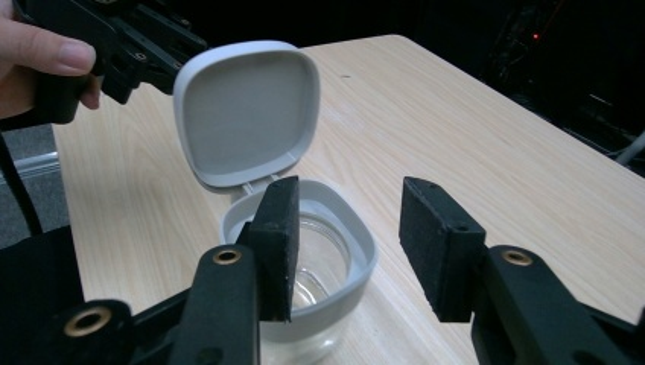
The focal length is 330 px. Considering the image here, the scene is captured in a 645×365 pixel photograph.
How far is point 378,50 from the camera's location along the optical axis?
1.942 ft

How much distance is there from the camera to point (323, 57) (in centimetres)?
55.0

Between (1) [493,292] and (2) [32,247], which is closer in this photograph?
(1) [493,292]

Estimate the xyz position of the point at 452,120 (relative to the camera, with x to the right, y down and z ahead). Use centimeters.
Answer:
(18.1, -8.5, 45.8)

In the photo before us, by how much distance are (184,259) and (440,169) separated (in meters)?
0.283

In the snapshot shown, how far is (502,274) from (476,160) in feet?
1.231

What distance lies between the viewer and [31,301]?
299 mm

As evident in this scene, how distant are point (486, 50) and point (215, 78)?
1604 millimetres

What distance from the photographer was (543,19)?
5.233ft

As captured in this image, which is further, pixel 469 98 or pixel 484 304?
pixel 469 98

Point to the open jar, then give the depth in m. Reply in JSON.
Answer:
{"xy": [346, 221], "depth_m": 0.191}

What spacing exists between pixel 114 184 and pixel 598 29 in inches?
72.57

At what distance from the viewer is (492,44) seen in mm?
1450

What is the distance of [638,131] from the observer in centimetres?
145.5

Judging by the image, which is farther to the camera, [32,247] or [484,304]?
[32,247]

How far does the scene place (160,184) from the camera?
0.316 m

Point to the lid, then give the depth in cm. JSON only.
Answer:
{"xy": [245, 111], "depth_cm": 16.9}

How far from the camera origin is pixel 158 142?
1.173ft

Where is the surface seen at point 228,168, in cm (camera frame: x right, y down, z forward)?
(-5.2, -0.8, 18.7)
